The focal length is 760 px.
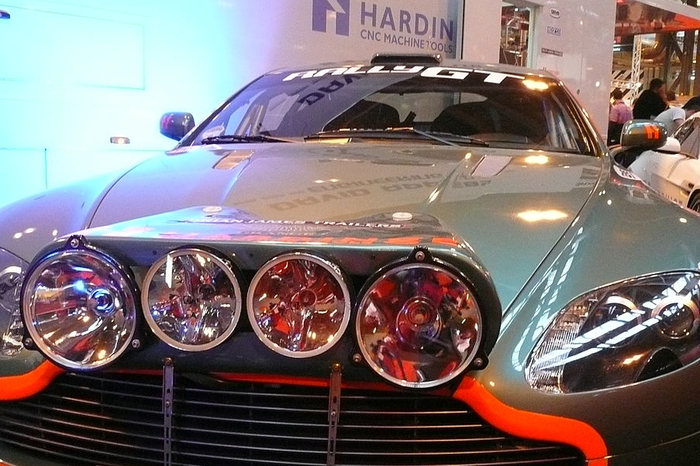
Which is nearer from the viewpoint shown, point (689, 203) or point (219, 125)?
point (219, 125)

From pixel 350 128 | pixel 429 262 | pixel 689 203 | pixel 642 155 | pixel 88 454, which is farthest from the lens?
pixel 642 155

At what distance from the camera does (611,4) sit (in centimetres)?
770

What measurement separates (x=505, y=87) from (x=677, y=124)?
18.9 ft

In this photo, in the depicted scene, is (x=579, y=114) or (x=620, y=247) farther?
(x=579, y=114)

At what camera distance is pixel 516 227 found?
143 cm

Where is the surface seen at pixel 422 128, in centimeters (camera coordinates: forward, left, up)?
(232, -22, 32)

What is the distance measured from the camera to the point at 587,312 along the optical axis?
4.05ft

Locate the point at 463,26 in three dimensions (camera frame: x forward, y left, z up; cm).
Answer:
(587, -88, 158)

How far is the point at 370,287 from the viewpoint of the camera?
103cm

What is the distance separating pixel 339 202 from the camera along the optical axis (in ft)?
4.95

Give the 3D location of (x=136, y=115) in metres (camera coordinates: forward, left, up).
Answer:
(4.27, 1.18, 0.65)

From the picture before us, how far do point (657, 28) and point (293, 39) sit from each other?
761 cm

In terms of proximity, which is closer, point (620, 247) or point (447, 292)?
point (447, 292)

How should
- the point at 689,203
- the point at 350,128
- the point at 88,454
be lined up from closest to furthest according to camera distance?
the point at 88,454
the point at 350,128
the point at 689,203

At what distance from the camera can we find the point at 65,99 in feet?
13.2

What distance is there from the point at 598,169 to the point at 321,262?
1.16 meters

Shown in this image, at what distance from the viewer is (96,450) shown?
1.23m

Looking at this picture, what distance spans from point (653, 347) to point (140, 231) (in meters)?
0.83

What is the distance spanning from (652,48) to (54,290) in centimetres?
2206

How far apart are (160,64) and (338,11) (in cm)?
136

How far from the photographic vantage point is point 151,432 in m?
1.21

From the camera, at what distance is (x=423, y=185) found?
5.38 ft
